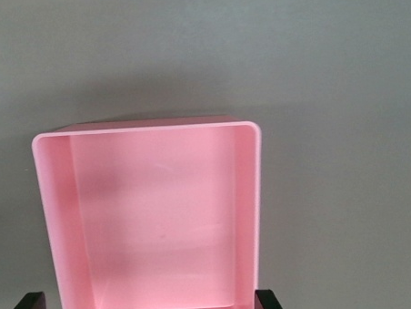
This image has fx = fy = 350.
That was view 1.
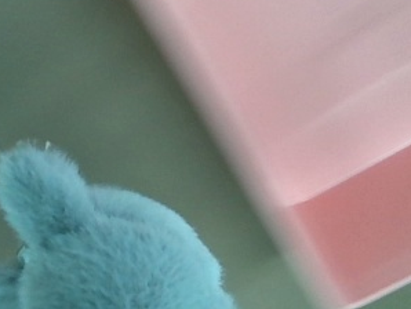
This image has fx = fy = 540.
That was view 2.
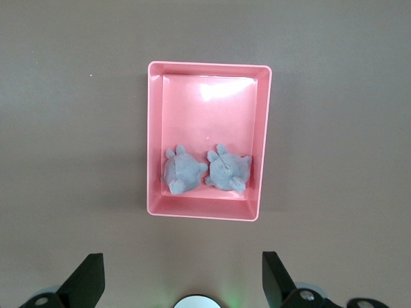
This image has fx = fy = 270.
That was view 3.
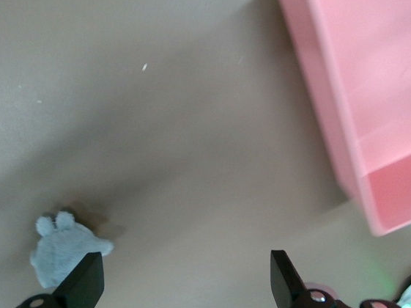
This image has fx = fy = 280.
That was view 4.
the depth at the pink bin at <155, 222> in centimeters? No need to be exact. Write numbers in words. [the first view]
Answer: fifty centimetres
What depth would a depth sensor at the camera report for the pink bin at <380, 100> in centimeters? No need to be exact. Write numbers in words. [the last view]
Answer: thirty-eight centimetres
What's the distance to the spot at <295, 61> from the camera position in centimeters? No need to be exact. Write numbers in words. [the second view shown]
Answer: thirty-six centimetres
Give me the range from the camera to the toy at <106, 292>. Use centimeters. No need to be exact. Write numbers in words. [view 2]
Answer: twelve centimetres
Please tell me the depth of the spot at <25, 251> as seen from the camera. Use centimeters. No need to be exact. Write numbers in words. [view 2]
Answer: thirteen centimetres
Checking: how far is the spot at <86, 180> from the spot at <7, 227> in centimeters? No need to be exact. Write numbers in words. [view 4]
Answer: fourteen centimetres
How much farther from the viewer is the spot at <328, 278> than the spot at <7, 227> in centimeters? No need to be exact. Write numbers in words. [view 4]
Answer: twelve centimetres
